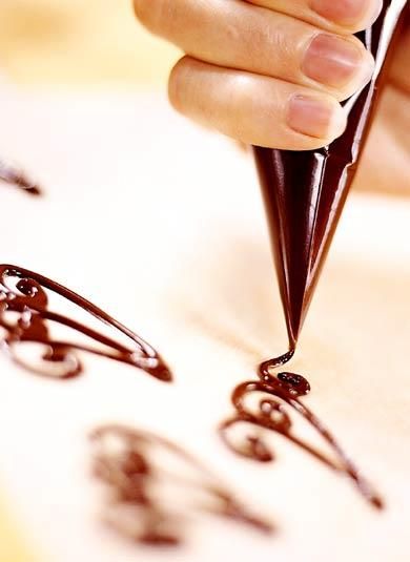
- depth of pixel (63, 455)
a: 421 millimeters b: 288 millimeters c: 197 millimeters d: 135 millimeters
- b: 288 millimeters
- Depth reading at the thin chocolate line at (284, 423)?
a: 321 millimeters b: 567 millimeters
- a: 321 millimeters
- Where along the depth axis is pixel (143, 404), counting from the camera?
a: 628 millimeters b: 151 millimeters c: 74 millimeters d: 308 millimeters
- d: 308 millimeters
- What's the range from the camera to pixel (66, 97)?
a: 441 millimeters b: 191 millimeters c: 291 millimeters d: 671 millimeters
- a: 441 millimeters
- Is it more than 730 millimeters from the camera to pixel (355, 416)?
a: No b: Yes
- a: No
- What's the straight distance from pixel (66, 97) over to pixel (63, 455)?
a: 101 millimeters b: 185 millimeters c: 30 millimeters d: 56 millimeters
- b: 185 millimeters
